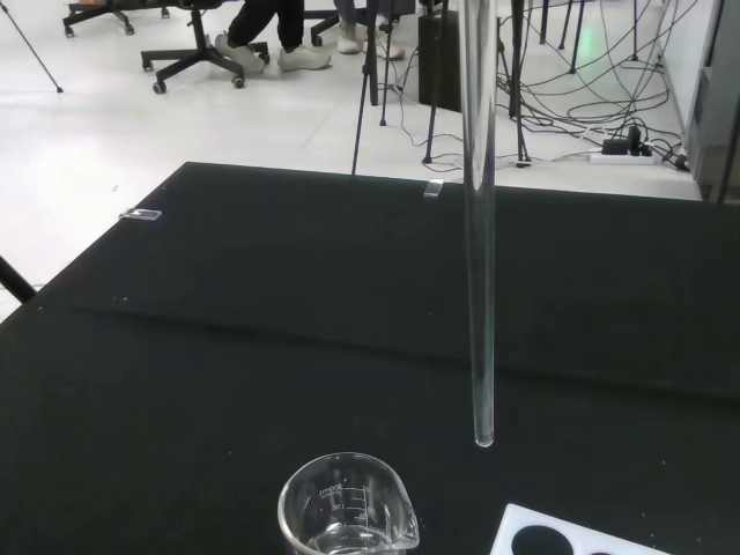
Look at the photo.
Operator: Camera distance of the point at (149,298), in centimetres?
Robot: 68.7 cm
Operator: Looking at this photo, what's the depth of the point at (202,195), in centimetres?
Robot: 86.1 cm
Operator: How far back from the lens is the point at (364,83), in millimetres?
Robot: 2727 mm
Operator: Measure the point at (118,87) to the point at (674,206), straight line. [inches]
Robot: 116.1 in
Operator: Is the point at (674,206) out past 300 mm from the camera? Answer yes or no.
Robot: yes
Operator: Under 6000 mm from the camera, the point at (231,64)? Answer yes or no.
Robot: yes
